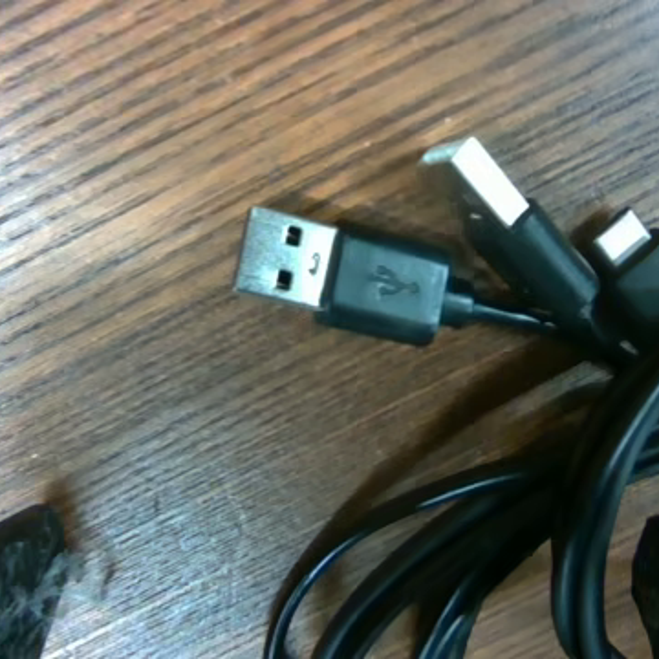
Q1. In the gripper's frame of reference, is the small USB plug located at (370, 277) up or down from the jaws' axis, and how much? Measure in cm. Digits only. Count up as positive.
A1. 4.2

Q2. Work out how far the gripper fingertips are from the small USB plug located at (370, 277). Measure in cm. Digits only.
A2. 4.3

